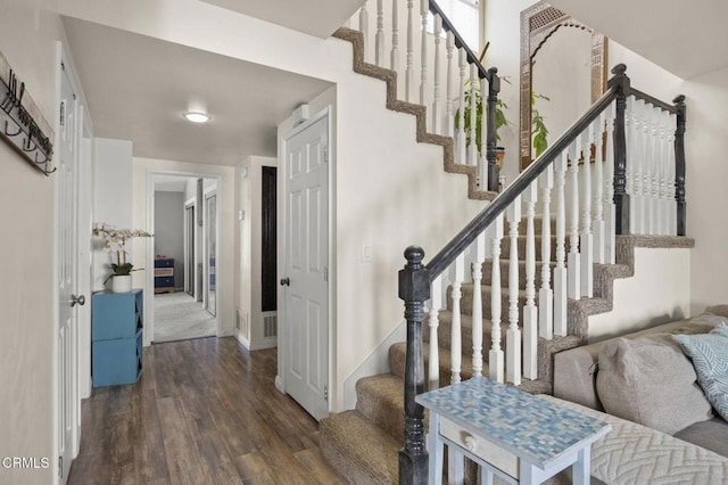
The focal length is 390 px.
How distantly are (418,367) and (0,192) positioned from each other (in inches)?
57.8

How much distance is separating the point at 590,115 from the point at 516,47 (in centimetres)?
256

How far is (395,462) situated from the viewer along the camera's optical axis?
188 centimetres

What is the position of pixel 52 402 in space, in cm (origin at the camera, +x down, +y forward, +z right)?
(63, 155, -123)

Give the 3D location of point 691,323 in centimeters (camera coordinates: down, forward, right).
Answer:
(44, 212, 177)

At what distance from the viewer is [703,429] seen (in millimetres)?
1608

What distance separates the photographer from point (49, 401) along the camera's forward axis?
58.5 inches

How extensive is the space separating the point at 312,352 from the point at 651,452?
6.62 ft

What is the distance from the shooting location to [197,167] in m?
4.87

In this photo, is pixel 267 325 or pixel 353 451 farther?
pixel 267 325

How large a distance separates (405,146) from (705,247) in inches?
82.3

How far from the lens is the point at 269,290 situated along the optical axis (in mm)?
4613

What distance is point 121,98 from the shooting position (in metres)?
2.79

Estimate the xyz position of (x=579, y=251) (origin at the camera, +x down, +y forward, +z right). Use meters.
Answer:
(0.05, 2.26, 1.24)

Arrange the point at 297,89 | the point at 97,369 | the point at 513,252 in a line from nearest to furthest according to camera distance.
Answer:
the point at 513,252, the point at 297,89, the point at 97,369

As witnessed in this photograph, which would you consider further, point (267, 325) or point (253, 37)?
point (267, 325)

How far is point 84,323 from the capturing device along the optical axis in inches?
127

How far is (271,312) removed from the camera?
4.62 m

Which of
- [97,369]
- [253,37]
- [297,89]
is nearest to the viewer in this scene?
[253,37]

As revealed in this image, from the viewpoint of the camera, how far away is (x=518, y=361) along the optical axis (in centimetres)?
187

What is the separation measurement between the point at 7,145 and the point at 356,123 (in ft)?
6.17

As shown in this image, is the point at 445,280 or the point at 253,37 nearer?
the point at 253,37

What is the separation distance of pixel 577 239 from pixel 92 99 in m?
3.32
